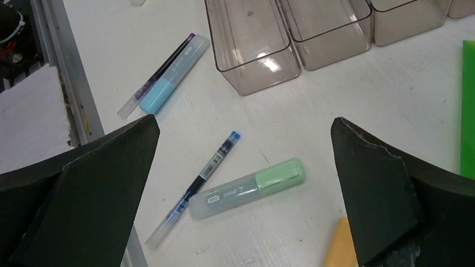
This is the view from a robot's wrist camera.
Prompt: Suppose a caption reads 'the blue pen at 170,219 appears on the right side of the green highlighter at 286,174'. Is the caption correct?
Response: no

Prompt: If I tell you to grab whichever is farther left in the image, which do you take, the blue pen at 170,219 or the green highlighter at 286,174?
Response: the blue pen

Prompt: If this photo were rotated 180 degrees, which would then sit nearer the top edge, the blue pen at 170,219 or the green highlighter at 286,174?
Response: the blue pen

